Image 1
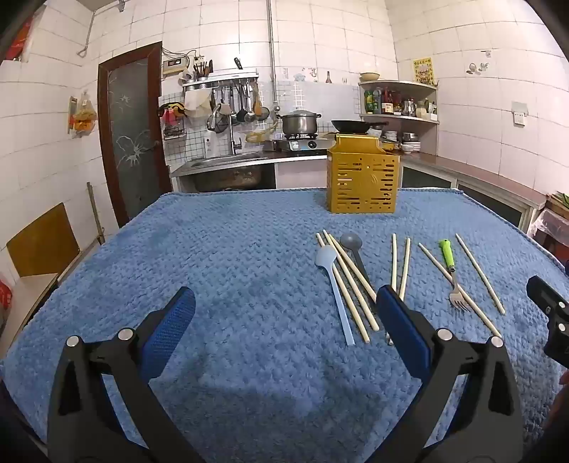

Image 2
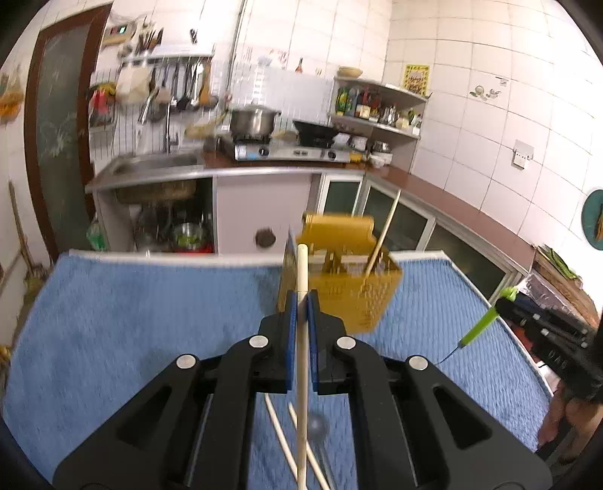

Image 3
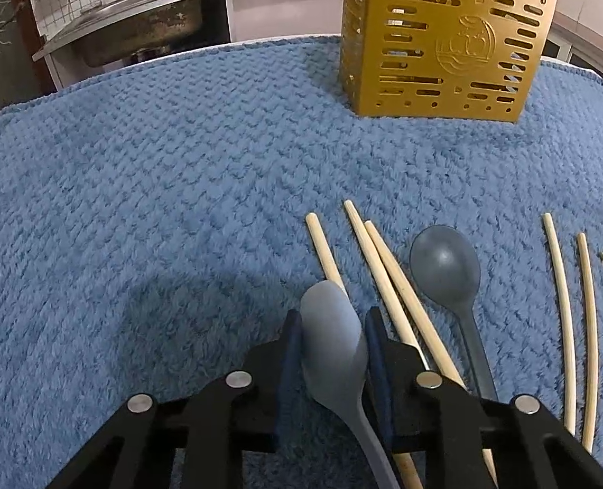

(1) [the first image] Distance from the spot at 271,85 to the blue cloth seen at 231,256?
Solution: Looks like 1.69 meters.
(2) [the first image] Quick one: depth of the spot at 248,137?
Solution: Depth: 1.61 meters.
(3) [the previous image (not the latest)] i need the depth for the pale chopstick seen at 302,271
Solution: 0.13 meters from the camera.
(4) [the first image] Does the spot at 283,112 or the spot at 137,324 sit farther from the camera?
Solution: I'd go with the spot at 283,112.
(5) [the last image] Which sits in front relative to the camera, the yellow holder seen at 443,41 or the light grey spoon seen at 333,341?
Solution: Pretty sure it's the light grey spoon.
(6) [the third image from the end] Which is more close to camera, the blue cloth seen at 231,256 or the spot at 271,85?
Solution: Should be the blue cloth seen at 231,256.
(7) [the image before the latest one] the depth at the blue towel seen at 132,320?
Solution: 0.28 meters or so.
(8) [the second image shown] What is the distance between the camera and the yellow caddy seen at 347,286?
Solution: The camera is 0.28 meters from the yellow caddy seen at 347,286.
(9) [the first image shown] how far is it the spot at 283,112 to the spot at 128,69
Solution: Around 1.47 meters, point to point.
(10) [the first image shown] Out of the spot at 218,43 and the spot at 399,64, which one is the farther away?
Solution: The farther one is the spot at 399,64.
